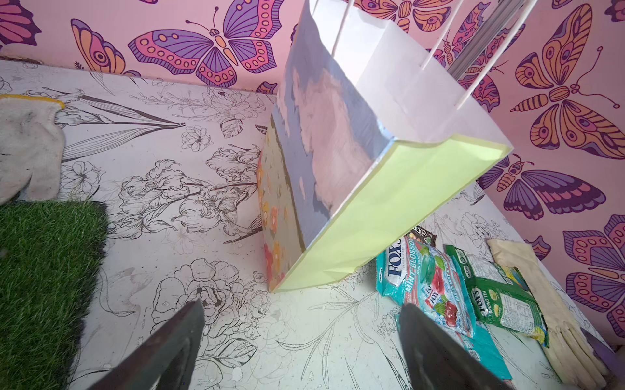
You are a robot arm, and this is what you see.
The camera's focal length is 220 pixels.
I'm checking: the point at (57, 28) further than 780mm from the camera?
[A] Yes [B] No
B
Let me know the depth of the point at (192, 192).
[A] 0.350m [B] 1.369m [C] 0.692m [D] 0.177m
A
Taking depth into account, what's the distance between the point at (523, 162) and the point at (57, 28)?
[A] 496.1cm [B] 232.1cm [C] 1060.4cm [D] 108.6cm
D
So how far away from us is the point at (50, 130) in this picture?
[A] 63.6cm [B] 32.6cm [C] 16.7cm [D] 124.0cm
B
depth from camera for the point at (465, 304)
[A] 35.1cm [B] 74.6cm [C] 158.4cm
A
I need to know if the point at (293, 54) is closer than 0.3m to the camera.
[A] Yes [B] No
A
